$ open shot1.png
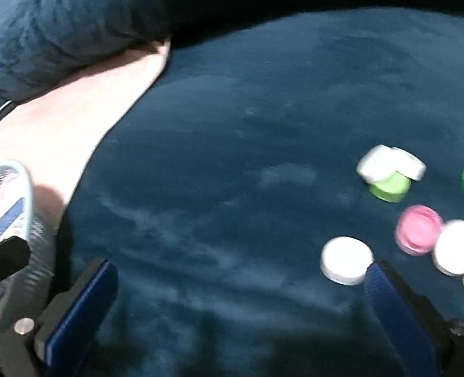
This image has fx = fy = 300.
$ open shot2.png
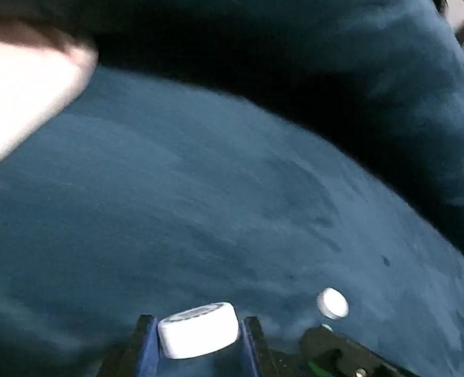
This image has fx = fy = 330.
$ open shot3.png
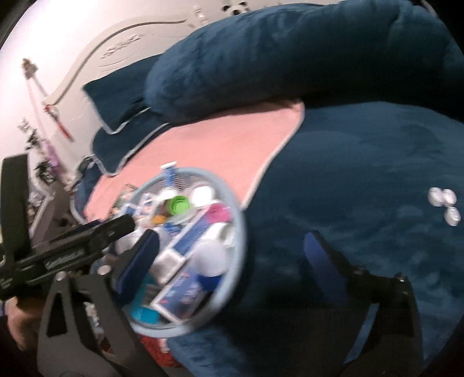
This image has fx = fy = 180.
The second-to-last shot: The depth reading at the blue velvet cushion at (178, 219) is 294 mm.
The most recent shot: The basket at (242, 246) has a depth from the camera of 171 mm.
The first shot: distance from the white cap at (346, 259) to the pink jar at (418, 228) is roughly 57 mm
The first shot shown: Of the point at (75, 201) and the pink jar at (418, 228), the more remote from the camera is the point at (75, 201).
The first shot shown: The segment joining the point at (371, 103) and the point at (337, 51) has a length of 112 mm.
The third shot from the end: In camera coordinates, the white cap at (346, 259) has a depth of 183 mm.
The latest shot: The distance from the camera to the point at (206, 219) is 214 mm.
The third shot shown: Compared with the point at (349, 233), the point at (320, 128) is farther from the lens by 156 mm.
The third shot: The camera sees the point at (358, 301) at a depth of 48 mm.
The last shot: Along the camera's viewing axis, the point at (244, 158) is 356 mm out.
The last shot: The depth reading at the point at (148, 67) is 647 mm.
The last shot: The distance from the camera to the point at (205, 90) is 461 mm.
